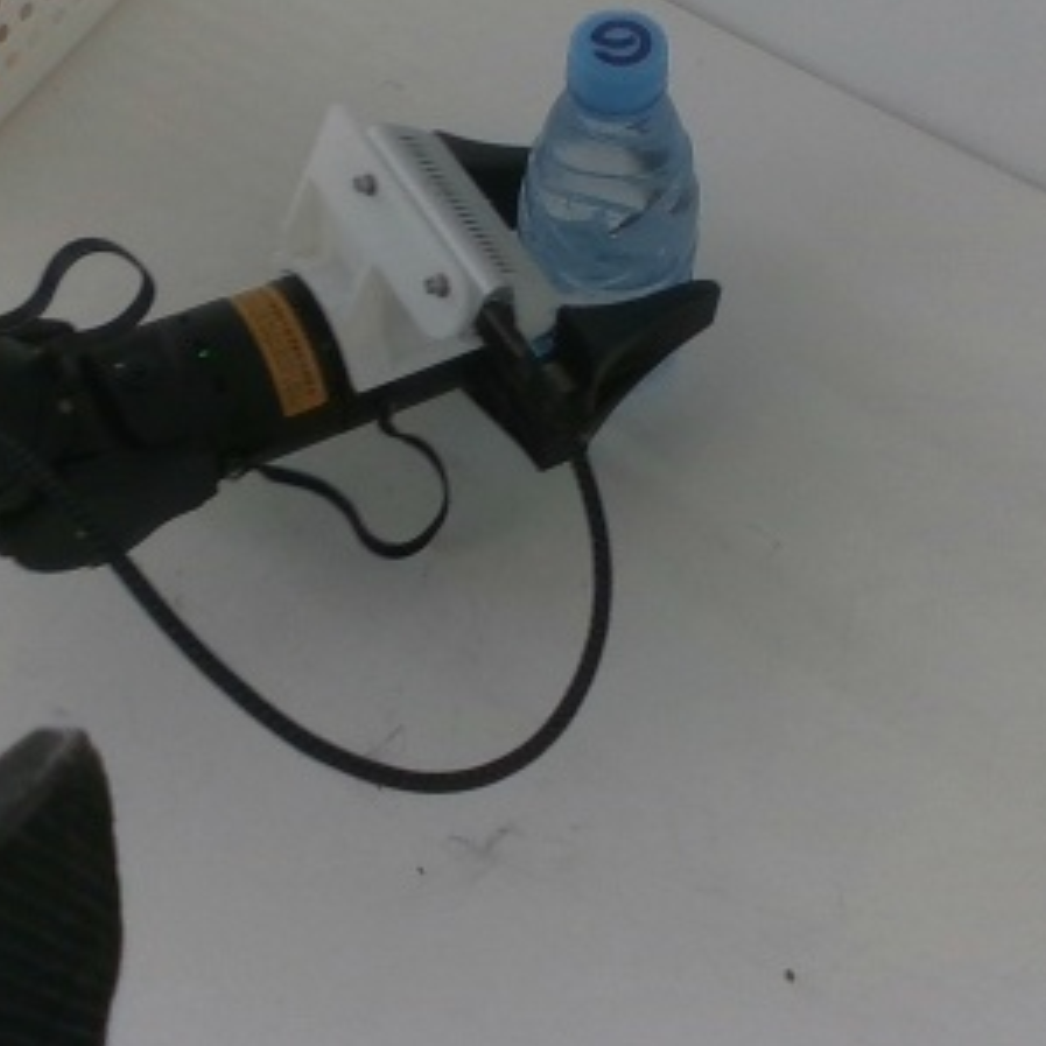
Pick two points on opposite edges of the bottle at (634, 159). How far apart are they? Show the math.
Actual span ≈ 5.6 cm
Edge pixels: (529, 159), (694, 159)
Span in the image = 694 − 529 = 165 px
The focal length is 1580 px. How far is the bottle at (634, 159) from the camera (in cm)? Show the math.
Distance = focal length × actual span / span in the image = 1580 × 5.6 / 165 = 53.6 cm
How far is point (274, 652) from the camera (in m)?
0.580
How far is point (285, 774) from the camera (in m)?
0.555
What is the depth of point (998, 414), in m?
0.640
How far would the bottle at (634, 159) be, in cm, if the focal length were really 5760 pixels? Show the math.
Distance = focal length × actual span / span in the image = 5760 × 5.6 / 165 = 195.5 cm
